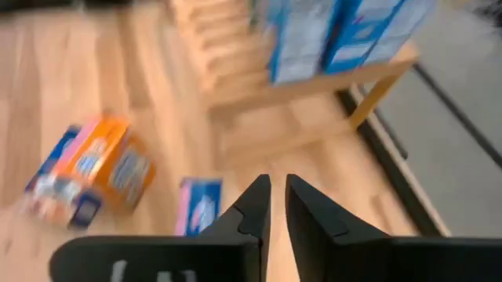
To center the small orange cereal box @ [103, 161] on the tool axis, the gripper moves 16.0 centimeters left and 4.9 centimeters down.
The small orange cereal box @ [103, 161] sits 21.2 centimeters from the gripper's fingertips.
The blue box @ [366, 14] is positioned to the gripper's right.
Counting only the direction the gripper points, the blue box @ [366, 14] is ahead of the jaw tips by 12.3 centimeters.
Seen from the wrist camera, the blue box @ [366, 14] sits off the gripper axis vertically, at 8.0 centimeters up.
